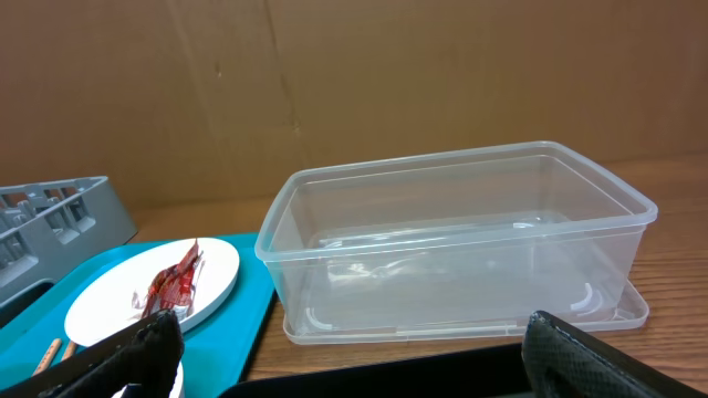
Nearer to camera: the spot at (198, 316), or the spot at (415, 243)? -> The spot at (415, 243).
Distance from camera: which is greater, the spot at (225, 21) or the spot at (199, 367)? -> The spot at (225, 21).
how far apart the spot at (198, 316) and the spot at (199, 367) -> About 5.3 centimeters.
Compare the spot at (277, 166) with the spot at (521, 56): which one is closer to the camera? -> The spot at (521, 56).
Please estimate how far the spot at (521, 56) lies from the spot at (277, 166). -> About 42.3 centimeters.
How far is the spot at (183, 283) from me, looking through this camera? -> About 39.8 centimeters.
If I drew a straight line from the spot at (183, 283) to the spot at (415, 243), how long would it be? -> About 27.5 centimeters.
